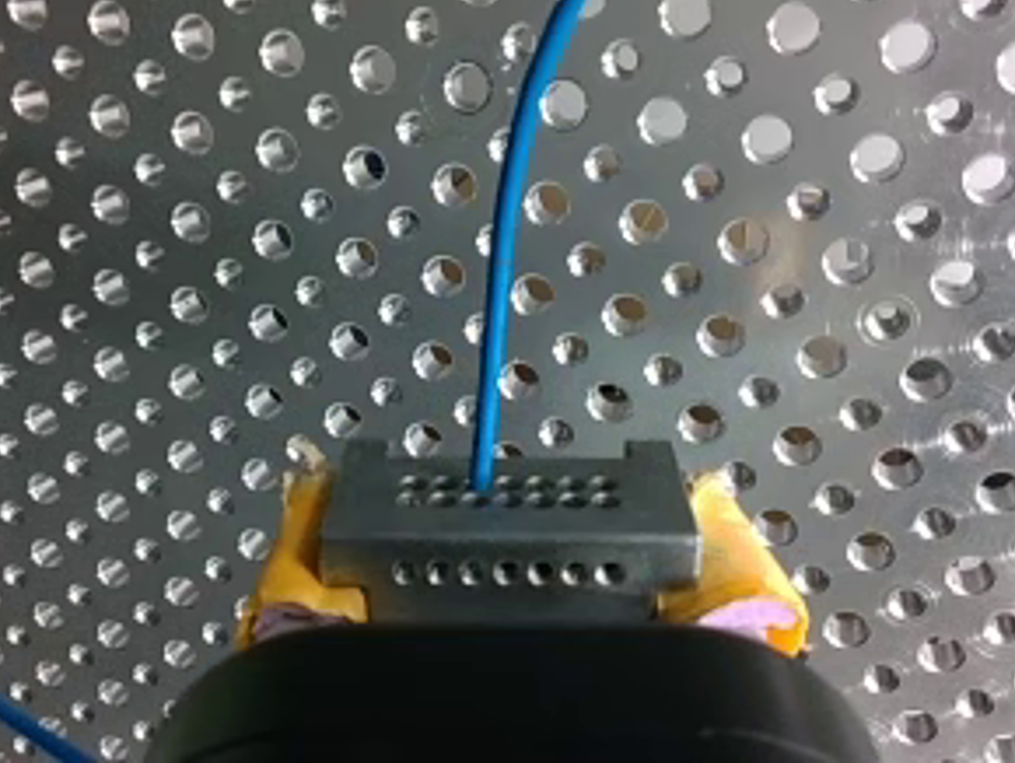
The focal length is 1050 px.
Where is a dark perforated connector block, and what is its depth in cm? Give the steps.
Position in the image: (554, 547)
Edges: (323, 532), (694, 532)
Size in the image = 694 − 323 = 371 px
Actual size ≈ 4.1 cm
Distance from the camera = focal length × actual size / size in the image = 1050 × 4.1 / 371 = 11.6 cm
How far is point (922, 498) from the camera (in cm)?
21.8
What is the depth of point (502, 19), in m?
0.206
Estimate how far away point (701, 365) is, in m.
0.220
